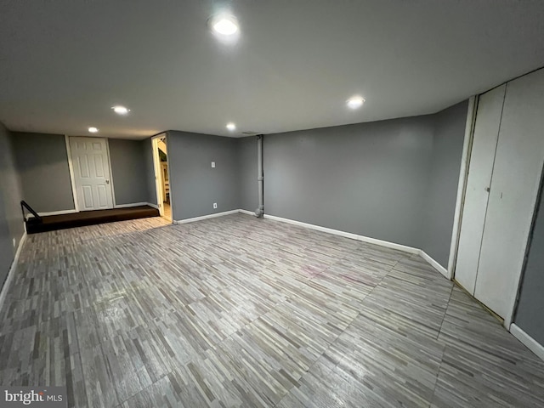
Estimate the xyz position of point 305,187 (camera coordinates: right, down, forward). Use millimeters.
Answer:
(785, -387, 4863)

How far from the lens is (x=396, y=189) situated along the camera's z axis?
356 centimetres

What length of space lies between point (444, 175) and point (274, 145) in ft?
11.7

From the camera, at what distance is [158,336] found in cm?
177

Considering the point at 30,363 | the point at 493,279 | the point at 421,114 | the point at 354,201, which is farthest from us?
the point at 354,201

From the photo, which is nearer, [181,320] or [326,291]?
[181,320]

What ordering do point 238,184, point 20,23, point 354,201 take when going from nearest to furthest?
point 20,23, point 354,201, point 238,184

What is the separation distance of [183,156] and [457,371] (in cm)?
559

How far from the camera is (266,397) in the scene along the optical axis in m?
1.30

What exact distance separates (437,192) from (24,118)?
666cm

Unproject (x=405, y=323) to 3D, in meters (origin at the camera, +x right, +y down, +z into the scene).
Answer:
(1.25, 1.12, 1.95)

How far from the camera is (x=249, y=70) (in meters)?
1.78

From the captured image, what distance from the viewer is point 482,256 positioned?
2.24m

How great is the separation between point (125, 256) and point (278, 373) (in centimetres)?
307

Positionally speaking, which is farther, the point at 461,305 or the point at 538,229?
the point at 461,305

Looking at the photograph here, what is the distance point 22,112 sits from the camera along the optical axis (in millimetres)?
3061

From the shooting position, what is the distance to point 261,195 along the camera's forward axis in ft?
19.1

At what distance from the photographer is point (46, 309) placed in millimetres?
2090

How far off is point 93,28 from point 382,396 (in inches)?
112

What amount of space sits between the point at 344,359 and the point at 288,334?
471 millimetres

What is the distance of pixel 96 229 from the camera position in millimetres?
4750

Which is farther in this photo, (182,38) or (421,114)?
(421,114)

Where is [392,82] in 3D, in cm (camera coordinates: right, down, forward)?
(115, -117, 200)
